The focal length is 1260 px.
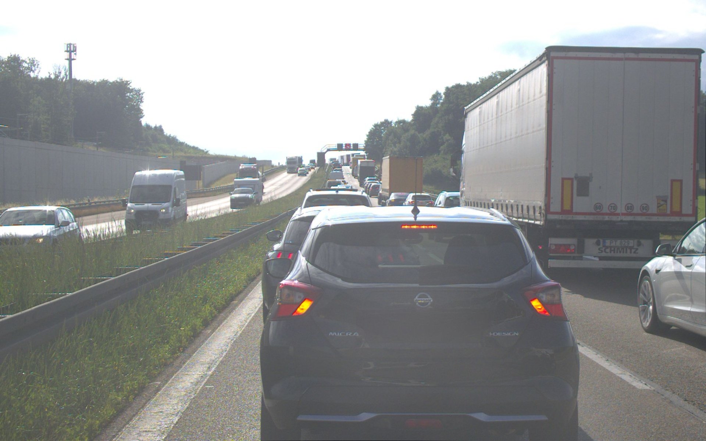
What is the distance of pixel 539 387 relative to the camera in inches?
256

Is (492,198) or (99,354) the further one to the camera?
(492,198)

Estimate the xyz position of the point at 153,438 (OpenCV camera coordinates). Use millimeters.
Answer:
(-1250, 1402, 7996)

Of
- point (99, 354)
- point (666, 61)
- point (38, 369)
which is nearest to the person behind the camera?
point (38, 369)

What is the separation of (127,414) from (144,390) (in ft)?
2.77

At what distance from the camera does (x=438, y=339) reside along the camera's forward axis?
644 cm

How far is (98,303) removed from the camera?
1095 centimetres

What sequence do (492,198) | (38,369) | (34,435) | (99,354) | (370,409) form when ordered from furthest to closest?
(492,198) > (99,354) > (38,369) > (34,435) > (370,409)

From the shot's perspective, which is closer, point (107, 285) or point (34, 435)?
point (34, 435)

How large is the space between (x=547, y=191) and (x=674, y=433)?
1356 centimetres

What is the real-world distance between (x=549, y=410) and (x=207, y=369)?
5.17 metres

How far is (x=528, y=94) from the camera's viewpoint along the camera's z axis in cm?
2427

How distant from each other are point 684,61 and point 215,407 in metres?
13.9

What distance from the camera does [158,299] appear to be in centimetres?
1408

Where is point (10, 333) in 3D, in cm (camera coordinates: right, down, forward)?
(-213, 73, 789)

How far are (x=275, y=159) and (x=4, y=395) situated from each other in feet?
7.94

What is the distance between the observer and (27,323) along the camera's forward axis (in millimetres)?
8371

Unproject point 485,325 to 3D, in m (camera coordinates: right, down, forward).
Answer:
(0.67, 0.54, 6.29)

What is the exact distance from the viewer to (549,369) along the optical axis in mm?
6513

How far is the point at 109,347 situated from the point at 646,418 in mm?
4014

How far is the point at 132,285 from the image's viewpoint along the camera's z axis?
12.4 metres

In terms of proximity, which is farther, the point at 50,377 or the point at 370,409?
the point at 50,377

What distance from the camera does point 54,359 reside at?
934 centimetres
